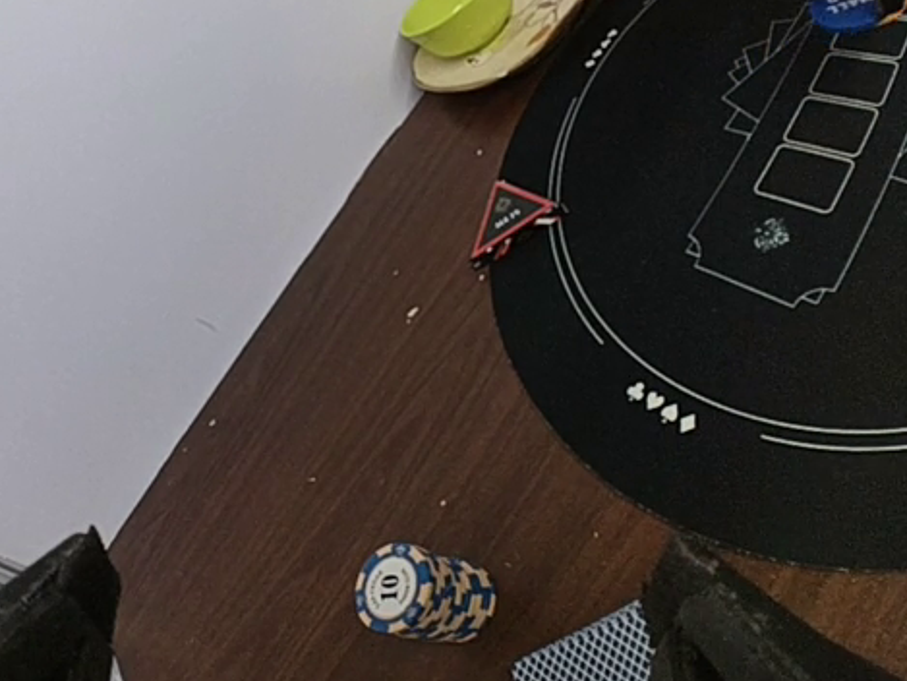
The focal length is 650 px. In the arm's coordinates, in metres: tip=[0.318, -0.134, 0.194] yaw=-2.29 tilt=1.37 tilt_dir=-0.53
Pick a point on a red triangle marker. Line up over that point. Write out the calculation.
Red triangle marker: at (513, 207)
Where the gripper would land: (708, 679)
Offset right in the picture ≈ -0.030 m
Offset up in the picture ≈ 0.286 m
Picture right, in the arm's axes = (cos(yaw), sin(yaw)) = (cos(-2.29), sin(-2.29)) = (-0.659, -0.752)
Picture up, in the arm's axes = (-sin(yaw), cos(yaw)) = (0.752, -0.659)
Move = offset right · picture right + offset up · picture up = -0.030 · (-0.659, -0.752) + 0.286 · (0.752, -0.659) = (0.235, -0.166) m
New position = tip + move = (0.318, -0.134) + (0.235, -0.166) = (0.553, -0.300) m
Length of the move = √(0.235² + (-0.166)²) = 0.288 m
Already lined up (within 0.02 m)? 0.288 ≥ 0.02, so no
